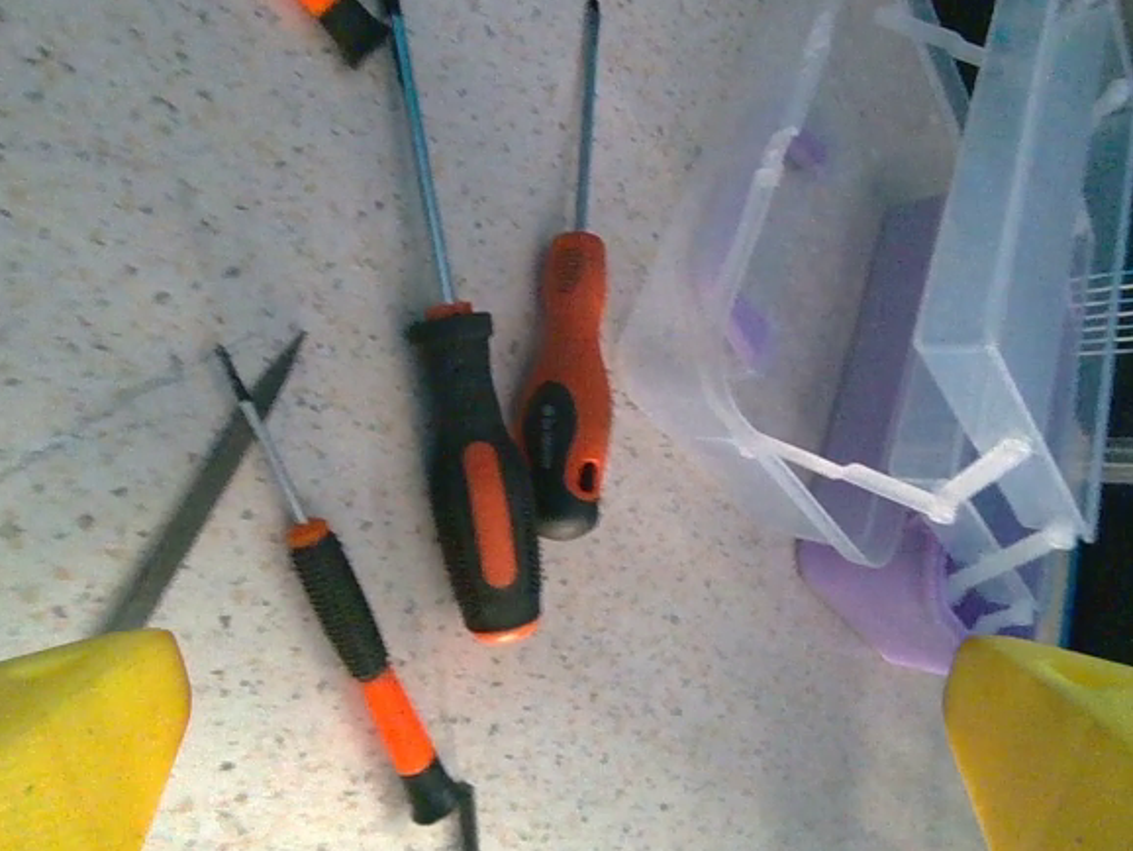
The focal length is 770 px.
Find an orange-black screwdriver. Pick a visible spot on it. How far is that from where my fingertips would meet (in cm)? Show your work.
Where the fingertips would meet: at (563, 675), depth ≈ 9.3 cm
Orange-black screwdriver: at (320, 557), depth ≈ 19.4 cm
Forward = object depth − fingertip depth = 19.4 − 9.3 = 10.1 cm
Right of the fingertips ≈ -6.0 cm
Down from the fingertips ≈ 0.7 cm
Straight-line distance = √(forward² + right² + down²) = √(10.1² + (-6.0)² + 0.7²) = 11.8 cm
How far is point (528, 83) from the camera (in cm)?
26.5
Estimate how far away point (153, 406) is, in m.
0.178
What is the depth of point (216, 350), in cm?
18.8
